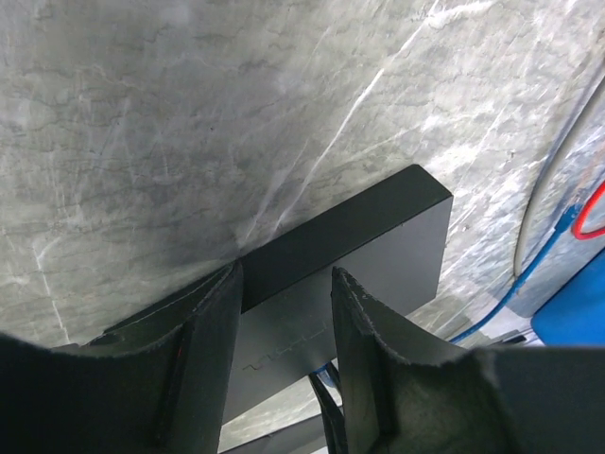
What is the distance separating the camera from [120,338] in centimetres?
7.6

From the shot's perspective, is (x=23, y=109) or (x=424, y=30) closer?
(x=23, y=109)

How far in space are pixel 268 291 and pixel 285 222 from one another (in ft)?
0.10

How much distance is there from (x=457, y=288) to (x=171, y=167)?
10.85 inches

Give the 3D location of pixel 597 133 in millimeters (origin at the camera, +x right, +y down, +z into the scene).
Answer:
(198, -64, 244)

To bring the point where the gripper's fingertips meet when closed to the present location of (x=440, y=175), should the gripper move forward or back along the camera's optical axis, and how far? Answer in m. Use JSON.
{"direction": "forward", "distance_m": 0.041}

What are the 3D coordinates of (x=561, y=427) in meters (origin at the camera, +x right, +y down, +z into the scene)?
(0.021, 0.016, 0.029)

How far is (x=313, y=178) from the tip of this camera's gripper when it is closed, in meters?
0.04

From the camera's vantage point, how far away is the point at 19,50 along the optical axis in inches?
3.21

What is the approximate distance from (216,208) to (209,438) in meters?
0.07

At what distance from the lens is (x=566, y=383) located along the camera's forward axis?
31 mm

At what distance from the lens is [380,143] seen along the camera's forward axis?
0.15m

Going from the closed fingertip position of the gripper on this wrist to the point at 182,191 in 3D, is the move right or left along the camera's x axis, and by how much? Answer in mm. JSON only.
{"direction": "left", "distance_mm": 34}

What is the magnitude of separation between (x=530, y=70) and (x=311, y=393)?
11.41 inches

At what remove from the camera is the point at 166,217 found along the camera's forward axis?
0.13 m

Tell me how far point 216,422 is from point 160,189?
0.244 feet

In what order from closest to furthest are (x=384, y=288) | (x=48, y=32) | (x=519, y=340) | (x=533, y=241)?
(x=48, y=32) → (x=384, y=288) → (x=533, y=241) → (x=519, y=340)

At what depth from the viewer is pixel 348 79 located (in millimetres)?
126

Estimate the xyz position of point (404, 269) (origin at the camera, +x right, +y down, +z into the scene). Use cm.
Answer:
(5.2, 2.0, 18.6)

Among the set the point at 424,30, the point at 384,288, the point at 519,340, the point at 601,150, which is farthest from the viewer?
the point at 519,340

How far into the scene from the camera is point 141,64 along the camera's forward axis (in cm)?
9.4

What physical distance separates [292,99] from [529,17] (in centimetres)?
10.5

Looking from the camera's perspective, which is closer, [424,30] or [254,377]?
[424,30]

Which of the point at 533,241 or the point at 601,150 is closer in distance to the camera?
the point at 601,150

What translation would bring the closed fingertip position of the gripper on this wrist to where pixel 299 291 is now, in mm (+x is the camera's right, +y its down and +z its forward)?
(5, 9, 7)

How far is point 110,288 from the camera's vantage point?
5.51 inches

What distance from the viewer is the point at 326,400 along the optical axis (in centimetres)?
25.0
